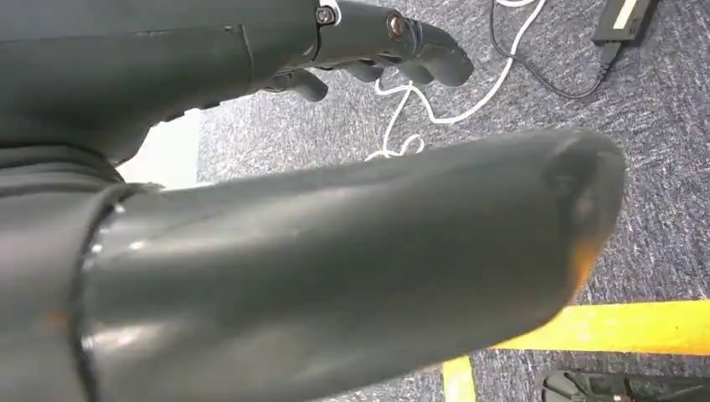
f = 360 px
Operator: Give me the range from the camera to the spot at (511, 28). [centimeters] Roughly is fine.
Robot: About 63 cm.
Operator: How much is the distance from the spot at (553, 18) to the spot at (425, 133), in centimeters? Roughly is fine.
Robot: About 28 cm.
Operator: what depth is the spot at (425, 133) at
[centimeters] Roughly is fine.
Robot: About 71 cm.
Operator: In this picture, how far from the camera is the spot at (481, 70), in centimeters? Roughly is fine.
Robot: About 65 cm.
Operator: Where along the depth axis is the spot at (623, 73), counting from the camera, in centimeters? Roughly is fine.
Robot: About 49 cm.
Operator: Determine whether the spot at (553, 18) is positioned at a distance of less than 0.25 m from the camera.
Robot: No.
